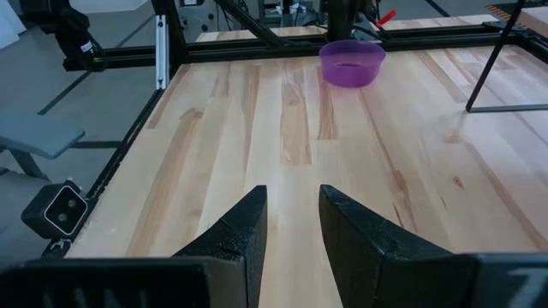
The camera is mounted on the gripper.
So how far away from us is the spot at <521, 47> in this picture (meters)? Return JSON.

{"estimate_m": 0.554}

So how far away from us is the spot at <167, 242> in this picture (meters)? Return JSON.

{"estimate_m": 0.301}

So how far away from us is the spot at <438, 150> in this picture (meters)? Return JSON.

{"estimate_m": 0.368}

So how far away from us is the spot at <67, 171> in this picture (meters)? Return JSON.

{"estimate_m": 1.616}

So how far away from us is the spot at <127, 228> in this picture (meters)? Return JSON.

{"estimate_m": 0.318}

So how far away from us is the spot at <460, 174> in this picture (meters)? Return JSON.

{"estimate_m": 0.336}

